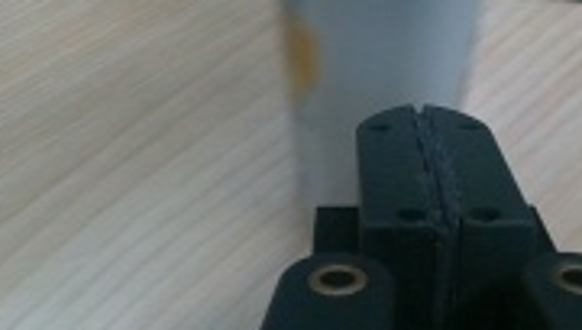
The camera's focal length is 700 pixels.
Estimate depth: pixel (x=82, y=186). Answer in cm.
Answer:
17.7 cm
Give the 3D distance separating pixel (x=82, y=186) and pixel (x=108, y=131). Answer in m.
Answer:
0.017 m
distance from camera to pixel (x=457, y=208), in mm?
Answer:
81 mm
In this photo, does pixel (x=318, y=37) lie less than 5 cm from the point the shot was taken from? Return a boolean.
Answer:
false
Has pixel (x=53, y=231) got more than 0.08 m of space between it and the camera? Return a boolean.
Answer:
true
